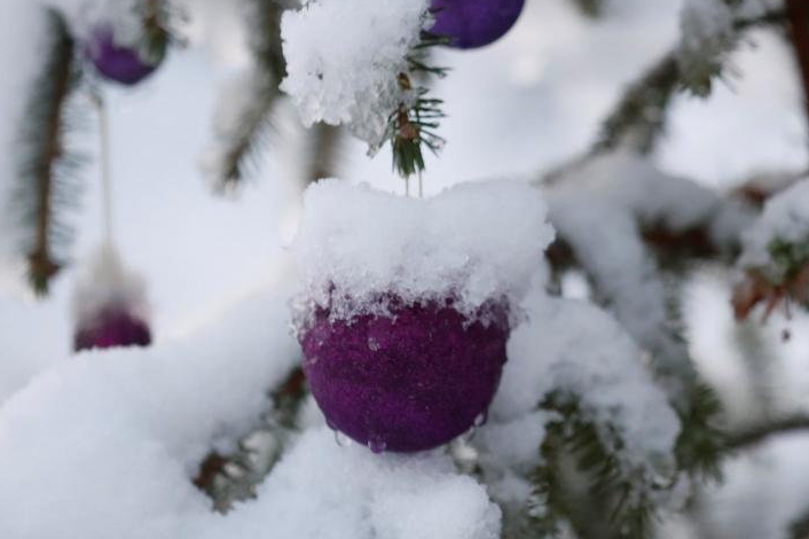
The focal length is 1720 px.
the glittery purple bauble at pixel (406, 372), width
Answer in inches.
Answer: approximately 2.3 inches
